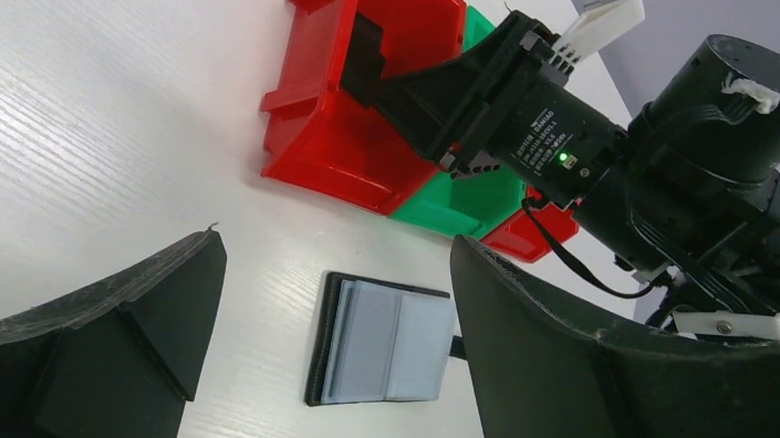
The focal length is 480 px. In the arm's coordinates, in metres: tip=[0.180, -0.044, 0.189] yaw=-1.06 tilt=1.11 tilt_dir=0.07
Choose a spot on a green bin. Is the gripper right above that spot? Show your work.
Green bin: at (454, 209)
Going straight down, the gripper lands at: (146, 229)
Gap right in the picture ≈ 0.265 m
Gap up in the picture ≈ 0.015 m
Picture right, in the arm's axes = (cos(yaw), sin(yaw)) = (cos(-1.06), sin(-1.06)) = (0.489, -0.872)
Picture up, in the arm's axes = (-sin(yaw), cos(yaw)) = (0.872, 0.489)
Move = gap right × picture right + gap up × picture up = 0.265 × (0.489, -0.872) + 0.015 × (0.872, 0.489) = (0.143, -0.224) m
Goal = tip + move = (0.180, -0.044) + (0.143, -0.224) = (0.323, -0.268) m
Distance to move = √(0.143² + (-0.224)²) = 0.266 m
Lined up (within 0.02 m)? 0.266 ≥ 0.02, so no
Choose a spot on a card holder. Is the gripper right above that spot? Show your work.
Card holder: at (387, 340)
Going straight down, the gripper lands at: (146, 229)
Gap right in the picture ≈ 0.202 m
Gap up in the picture ≈ -0.097 m
Picture right, in the arm's axes = (cos(yaw), sin(yaw)) = (cos(-1.06), sin(-1.06)) = (0.489, -0.872)
Picture up, in the arm's axes = (-sin(yaw), cos(yaw)) = (0.872, 0.489)
Move = gap right × picture right + gap up × picture up = 0.202 × (0.489, -0.872) + (-0.097) × (0.872, 0.489) = (0.014, -0.224) m
Goal = tip + move = (0.180, -0.044) + (0.014, -0.224) = (0.194, -0.268) m
Distance to move = √(0.014² + (-0.224)²) = 0.224 m
Lined up (within 0.02 m)? 0.224 ≥ 0.02, so no
